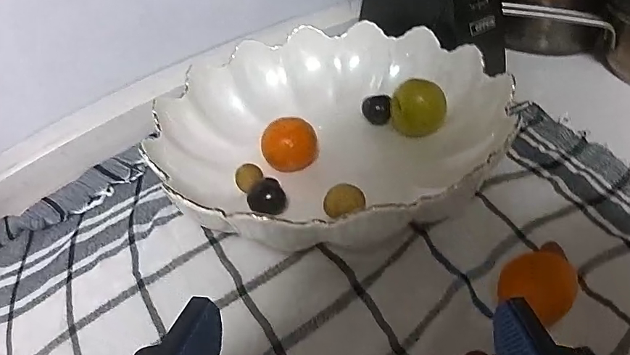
**Question:** The green fruit at pixel (416, 103) doesn't move. Which way, right or left, does the white scalloped bowl at pixel (315, 77) need to travel in the image to reach it?
**Answer:** right

**Question:** I'm curious, is the green fruit at pixel (416, 103) narrower than 9 cm? Reply YES or NO.
**Answer:** YES

**Question:** Going by the image alone, is the green fruit at pixel (416, 103) on the right or the left of the orange fruit at pixel (287, 139)?
**Answer:** right

**Question:** The gripper's maximum opening is 10 cm. Is the orange fruit at pixel (287, 139) narrow enough to go between the fingers? Reply YES or NO.
**Answer:** YES

**Question:** is the white scalloped bowl at pixel (315, 77) down or up from the orange fruit at pixel (287, 139) in the frame
**Answer:** up

